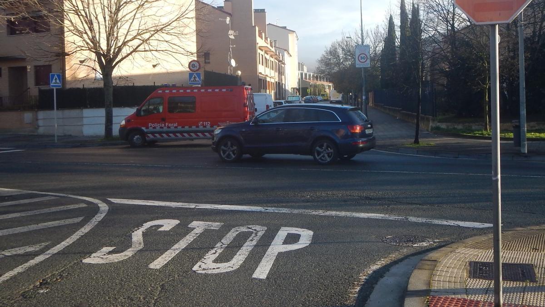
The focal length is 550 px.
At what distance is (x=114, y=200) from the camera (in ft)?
33.8

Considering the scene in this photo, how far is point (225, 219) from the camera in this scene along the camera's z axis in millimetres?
8523

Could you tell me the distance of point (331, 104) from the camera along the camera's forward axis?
15.7m

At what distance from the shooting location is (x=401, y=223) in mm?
8156

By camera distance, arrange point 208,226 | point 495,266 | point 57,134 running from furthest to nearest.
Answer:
point 57,134 > point 208,226 > point 495,266

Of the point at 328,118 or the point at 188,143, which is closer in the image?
the point at 328,118

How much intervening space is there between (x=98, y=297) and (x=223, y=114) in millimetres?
17006

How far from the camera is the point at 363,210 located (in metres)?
9.04

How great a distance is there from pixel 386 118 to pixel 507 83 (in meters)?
13.0

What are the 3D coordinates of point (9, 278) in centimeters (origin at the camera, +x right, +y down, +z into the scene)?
(-278, 132, 584)

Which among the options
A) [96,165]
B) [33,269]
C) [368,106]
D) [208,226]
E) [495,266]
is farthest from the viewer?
[368,106]

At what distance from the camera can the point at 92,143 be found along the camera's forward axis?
24328 mm

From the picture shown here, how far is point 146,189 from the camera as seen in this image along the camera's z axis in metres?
11.5

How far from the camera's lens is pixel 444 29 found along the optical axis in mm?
25062

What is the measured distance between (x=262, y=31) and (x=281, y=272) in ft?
212

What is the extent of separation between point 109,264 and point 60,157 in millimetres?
13318

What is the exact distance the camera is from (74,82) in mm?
30391

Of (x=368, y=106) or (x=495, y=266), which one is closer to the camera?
(x=495, y=266)

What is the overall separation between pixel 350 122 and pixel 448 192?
15.7 feet

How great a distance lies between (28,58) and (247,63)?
2914 centimetres

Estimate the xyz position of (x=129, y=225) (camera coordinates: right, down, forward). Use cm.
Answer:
(-213, 107, 823)

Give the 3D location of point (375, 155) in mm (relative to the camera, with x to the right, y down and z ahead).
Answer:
(3235, 71, 17359)

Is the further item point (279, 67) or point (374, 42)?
point (279, 67)
